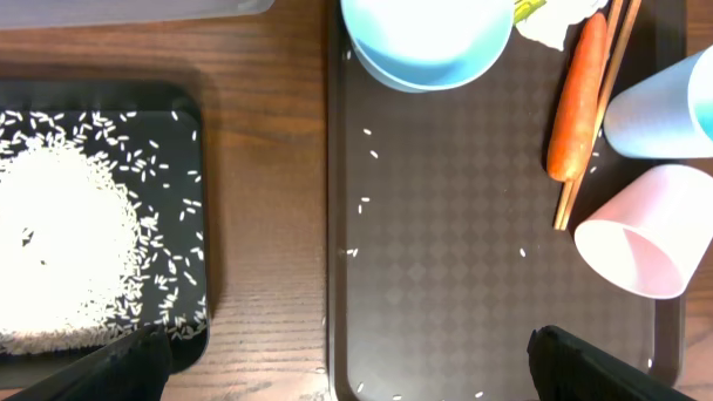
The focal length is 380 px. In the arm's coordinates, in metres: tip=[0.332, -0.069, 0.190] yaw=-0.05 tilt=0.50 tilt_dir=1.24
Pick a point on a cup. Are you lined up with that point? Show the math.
Cup: pixel (651, 212)
Where the gripper would land: (312, 261)
Offset right in the picture ~ 0.227 m
Offset up in the picture ~ 0.040 m
Picture right, in the arm's axes = (cos(yaw), sin(yaw)) = (cos(-0.05), sin(-0.05)) = (0.999, -0.050)
Picture up, in the arm's axes = (-sin(yaw), cos(yaw)) = (0.050, 0.999)
Move = offset right * picture right + offset up * picture up = 0.227 * (0.999, -0.050) + 0.040 * (0.050, 0.999) = (0.229, 0.029) m
New position = tip + move = (0.332, -0.069) + (0.229, 0.029) = (0.561, -0.040) m
Distance to move = sqrt(0.229**2 + 0.029**2) = 0.231 m
Lined up (within 0.02 m)? 0.231 >= 0.02, so no
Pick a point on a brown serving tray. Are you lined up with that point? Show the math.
Brown serving tray: pixel (442, 298)
Where the gripper would land: (312, 261)
Offset right in the picture ~ 0.103 m
Offset up in the picture ~ -0.029 m
Picture right, in the arm's axes = (cos(yaw), sin(yaw)) = (cos(-0.05), sin(-0.05)) = (0.999, -0.050)
Picture up, in the arm's axes = (-sin(yaw), cos(yaw)) = (0.050, 0.999)
Move = offset right * picture right + offset up * picture up = 0.103 * (0.999, -0.050) + (-0.029) * (0.050, 0.999) = (0.101, -0.034) m
New position = tip + move = (0.332, -0.069) + (0.101, -0.034) = (0.433, -0.103) m
Distance to move = sqrt(0.101**2 + (-0.034)**2) = 0.107 m
Lined up (within 0.02 m)? 0.107 >= 0.02, so no
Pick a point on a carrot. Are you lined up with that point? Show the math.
Carrot: pixel (570, 145)
Where the gripper would land: (312, 261)
Offset right in the picture ~ 0.193 m
Offset up in the picture ~ 0.091 m
Picture right, in the arm's axes = (cos(yaw), sin(yaw)) = (cos(-0.05), sin(-0.05)) = (0.999, -0.050)
Picture up, in the arm's axes = (-sin(yaw), cos(yaw)) = (0.050, 0.999)
Move = offset right * picture right + offset up * picture up = 0.193 * (0.999, -0.050) + 0.091 * (0.050, 0.999) = (0.197, 0.081) m
New position = tip + move = (0.332, -0.069) + (0.197, 0.081) = (0.529, 0.012) m
Distance to move = sqrt(0.197**2 + 0.081**2) = 0.213 m
Lined up (within 0.02 m)? 0.213 >= 0.02, so no
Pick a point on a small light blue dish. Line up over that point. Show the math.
Small light blue dish: pixel (429, 42)
Where the gripper would land: (312, 261)
Offset right in the picture ~ 0.086 m
Offset up in the picture ~ 0.170 m
Picture right, in the arm's axes = (cos(yaw), sin(yaw)) = (cos(-0.05), sin(-0.05)) = (0.999, -0.050)
Picture up, in the arm's axes = (-sin(yaw), cos(yaw)) = (0.050, 0.999)
Move = offset right * picture right + offset up * picture up = 0.086 * (0.999, -0.050) + 0.170 * (0.050, 0.999) = (0.094, 0.166) m
New position = tip + move = (0.332, -0.069) + (0.094, 0.166) = (0.426, 0.097) m
Distance to move = sqrt(0.094**2 + 0.166**2) = 0.191 m
Lined up already (within 0.02 m)? 0.191 >= 0.02, so no
